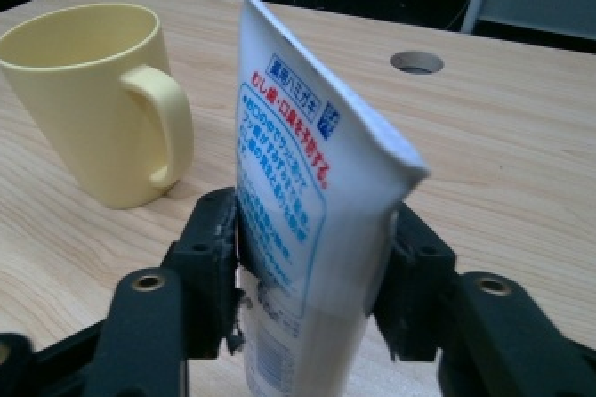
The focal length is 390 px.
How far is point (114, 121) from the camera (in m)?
0.20
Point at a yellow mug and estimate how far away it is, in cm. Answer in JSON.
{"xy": [89, 70], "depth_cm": 17.6}
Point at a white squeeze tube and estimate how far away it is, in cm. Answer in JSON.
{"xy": [331, 168], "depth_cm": 6.4}
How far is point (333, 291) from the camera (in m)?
0.07
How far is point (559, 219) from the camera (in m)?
0.23
